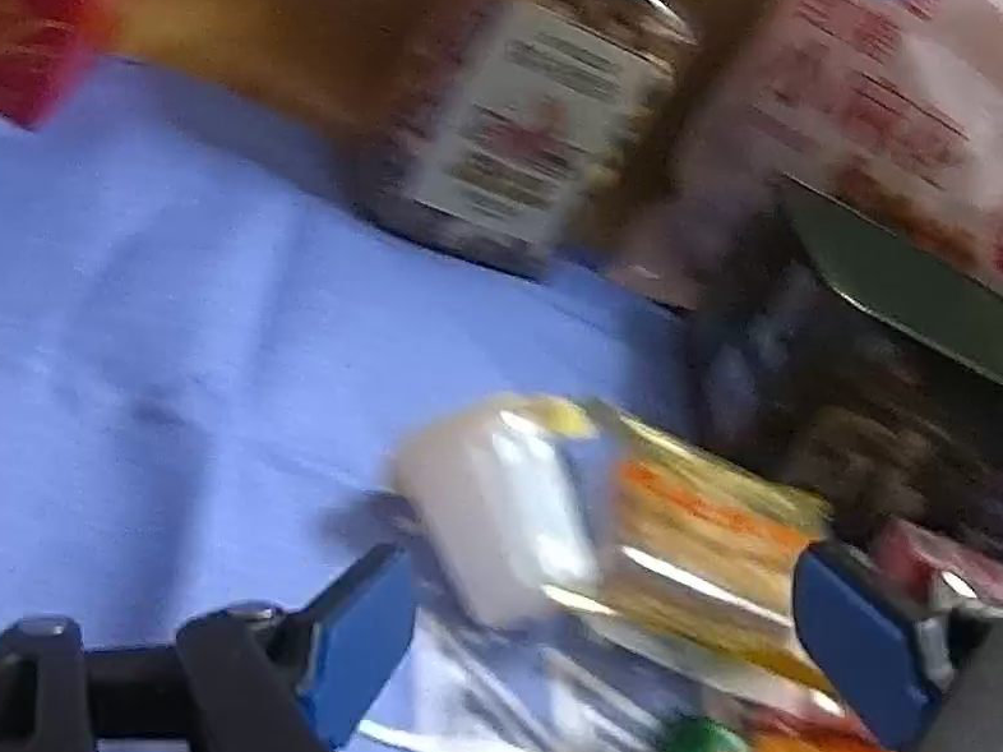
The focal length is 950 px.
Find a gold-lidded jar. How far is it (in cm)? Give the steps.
Position in the image: (534, 77)
Edges: (427, 18), (642, 133)
Apparent span = √((642 − 427)² + (133 − 18)²) = 244 px
Physical span ≈ 9.6 cm
Distance from the camera = focal length × physical span / apparent span = 950 × 9.6 / 244 = 37.4 cm
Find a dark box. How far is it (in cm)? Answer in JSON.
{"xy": [853, 365], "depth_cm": 30.7}
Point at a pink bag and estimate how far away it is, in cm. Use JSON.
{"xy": [910, 77], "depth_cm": 40.0}
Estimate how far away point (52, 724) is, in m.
0.07
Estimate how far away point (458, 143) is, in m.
0.35
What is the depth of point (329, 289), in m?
0.29
